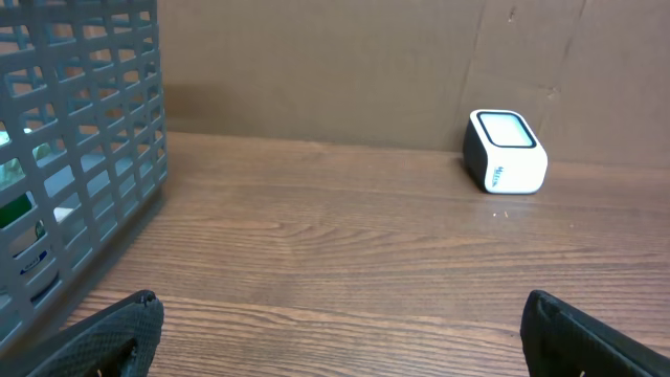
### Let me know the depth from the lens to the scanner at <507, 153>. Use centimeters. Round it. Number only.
47

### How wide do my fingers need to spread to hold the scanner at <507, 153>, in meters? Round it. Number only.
0.12

